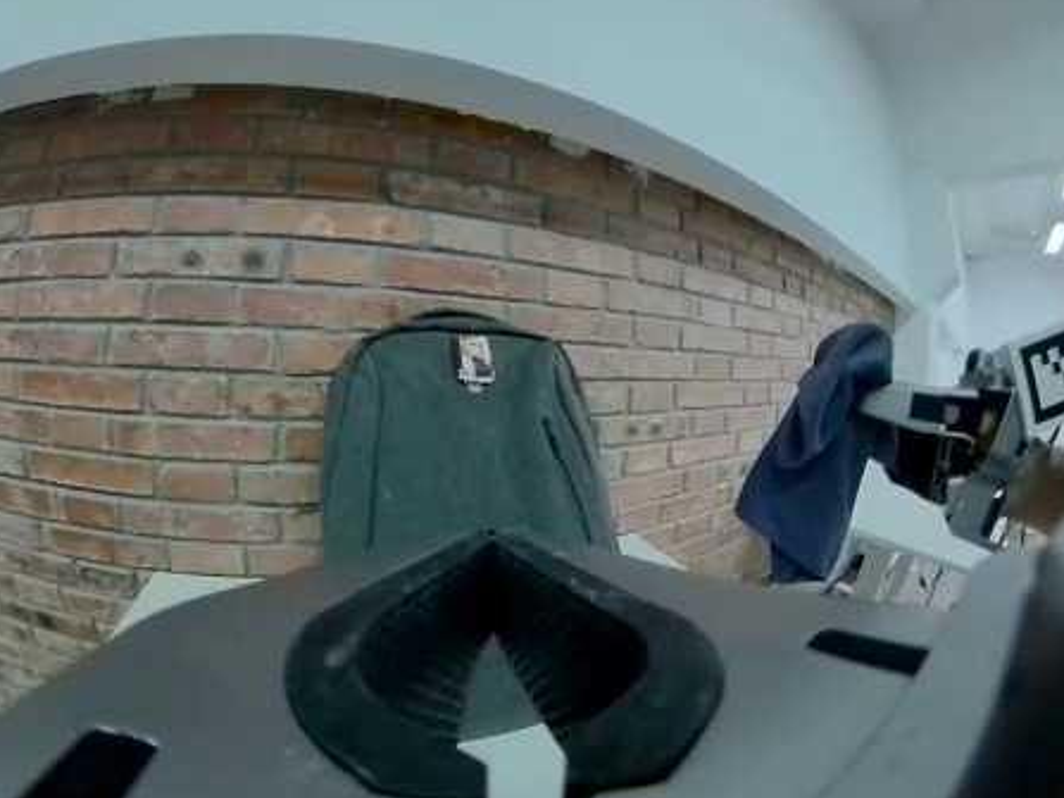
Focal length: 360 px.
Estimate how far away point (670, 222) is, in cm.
62.0
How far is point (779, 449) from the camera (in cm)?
21.0
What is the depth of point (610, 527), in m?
0.328
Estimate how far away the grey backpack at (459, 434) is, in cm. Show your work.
Actual span ~ 27.1 cm
Endpoints: (327, 443), (591, 427)
Apparent span = sqrt((591 - 327)**2 + (443 - 427)**2) = 264 px
Depth = focal length * actual span / apparent span = 360 * 27.1 / 264 = 37.0 cm
